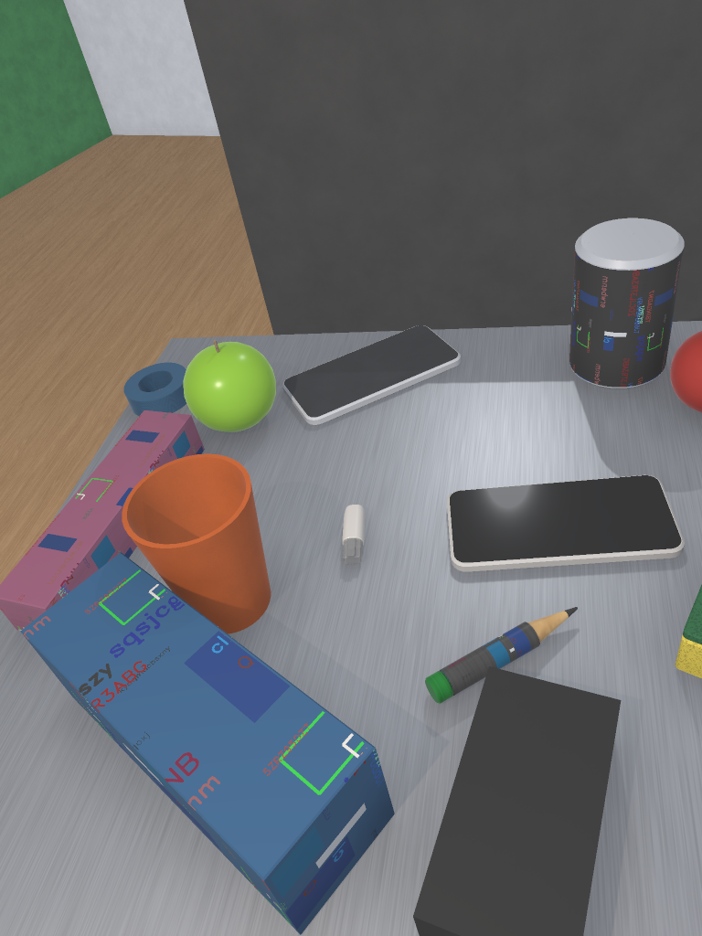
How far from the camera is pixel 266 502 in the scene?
1.778 ft

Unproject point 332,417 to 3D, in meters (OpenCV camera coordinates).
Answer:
(-0.015, -0.042, 0.599)

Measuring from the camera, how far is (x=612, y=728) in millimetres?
337

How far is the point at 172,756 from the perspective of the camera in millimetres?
326

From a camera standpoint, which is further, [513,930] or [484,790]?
[484,790]

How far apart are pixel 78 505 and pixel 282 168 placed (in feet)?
1.824

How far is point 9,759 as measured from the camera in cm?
41.8

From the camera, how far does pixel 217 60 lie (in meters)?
0.821

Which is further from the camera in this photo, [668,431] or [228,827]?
[668,431]

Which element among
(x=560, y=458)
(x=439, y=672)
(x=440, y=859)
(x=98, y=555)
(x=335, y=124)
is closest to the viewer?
(x=440, y=859)

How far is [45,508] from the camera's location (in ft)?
5.414

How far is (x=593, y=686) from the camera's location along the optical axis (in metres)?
0.393

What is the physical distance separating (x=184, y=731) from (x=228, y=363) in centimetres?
31.0

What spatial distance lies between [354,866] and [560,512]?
9.78 inches

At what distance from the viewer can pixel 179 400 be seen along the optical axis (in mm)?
646

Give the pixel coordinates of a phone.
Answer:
[369, 374]

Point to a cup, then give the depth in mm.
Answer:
[210,560], 401 mm

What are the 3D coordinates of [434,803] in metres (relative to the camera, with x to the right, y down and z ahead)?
(0.042, 0.167, 0.362)

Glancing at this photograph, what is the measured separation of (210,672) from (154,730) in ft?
0.120
